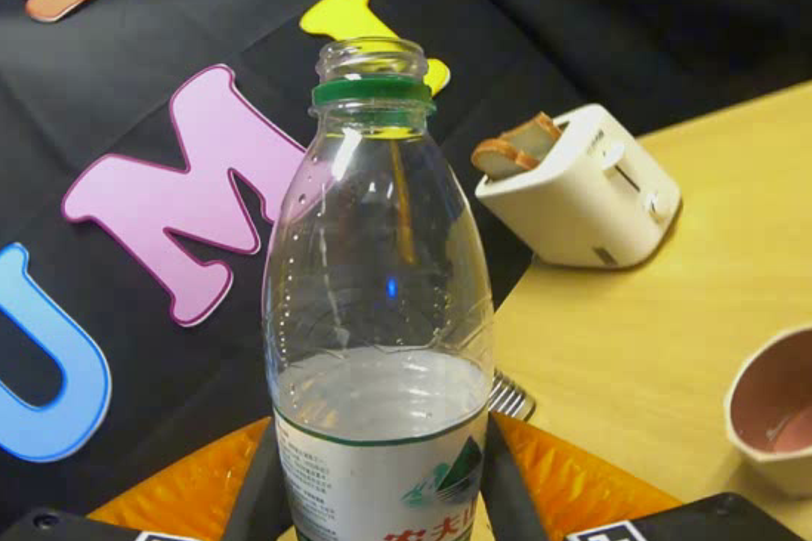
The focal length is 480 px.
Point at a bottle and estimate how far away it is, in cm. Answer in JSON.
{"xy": [377, 340], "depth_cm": 10.1}
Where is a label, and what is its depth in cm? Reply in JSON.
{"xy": [388, 524], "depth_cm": 9.8}
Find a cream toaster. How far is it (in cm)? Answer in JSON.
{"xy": [587, 191], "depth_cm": 45.6}
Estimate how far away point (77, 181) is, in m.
0.584
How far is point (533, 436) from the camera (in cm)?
12.1
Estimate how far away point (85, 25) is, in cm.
63.1
